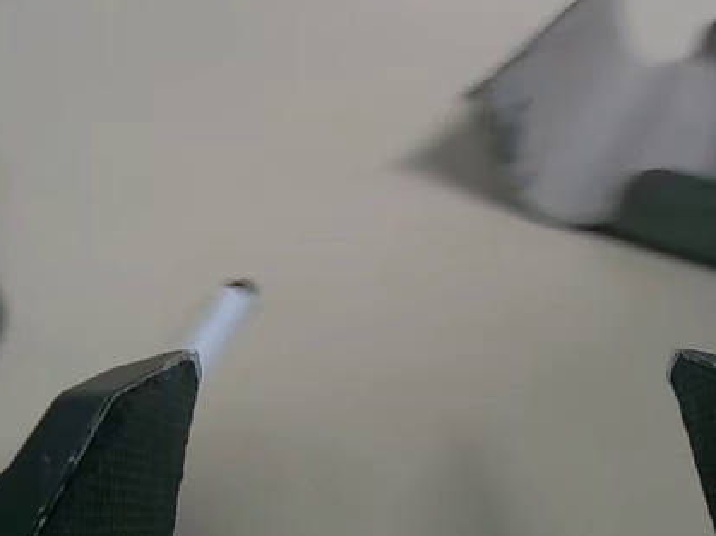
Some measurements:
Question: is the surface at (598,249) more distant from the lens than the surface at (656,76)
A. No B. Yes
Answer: A

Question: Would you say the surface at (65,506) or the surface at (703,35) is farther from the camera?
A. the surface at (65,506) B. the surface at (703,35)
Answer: B

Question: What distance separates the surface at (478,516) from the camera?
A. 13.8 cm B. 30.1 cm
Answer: A

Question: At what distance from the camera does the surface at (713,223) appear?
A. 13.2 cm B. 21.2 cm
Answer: B

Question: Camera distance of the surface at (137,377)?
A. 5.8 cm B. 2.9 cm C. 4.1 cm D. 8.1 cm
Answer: D

